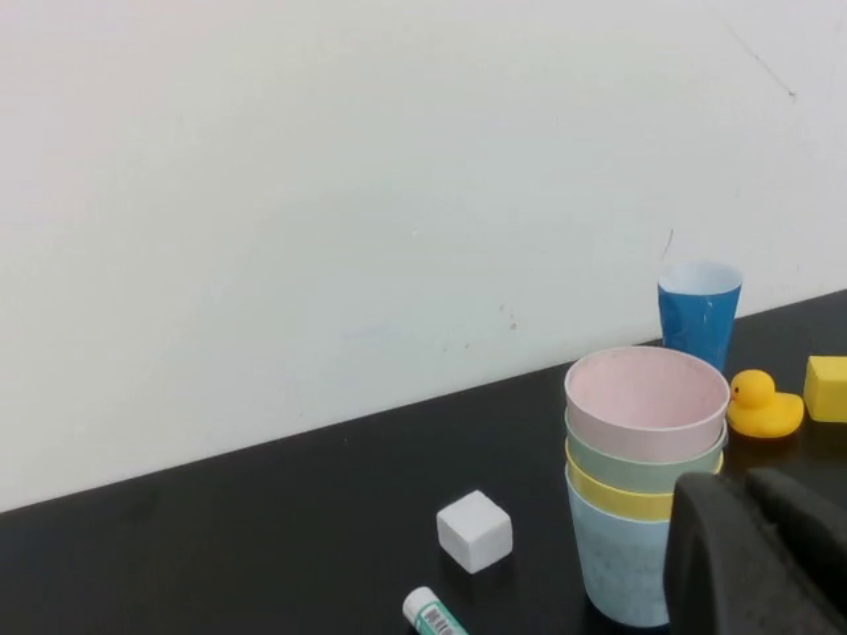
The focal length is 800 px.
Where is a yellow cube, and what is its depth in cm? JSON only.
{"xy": [825, 390], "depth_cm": 58.8}
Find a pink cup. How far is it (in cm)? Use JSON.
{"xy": [651, 404], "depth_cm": 44.2}
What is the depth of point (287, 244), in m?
0.591
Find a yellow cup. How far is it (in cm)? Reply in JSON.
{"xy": [625, 503], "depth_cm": 40.3}
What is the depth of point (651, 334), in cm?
74.5
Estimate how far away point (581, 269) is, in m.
0.688
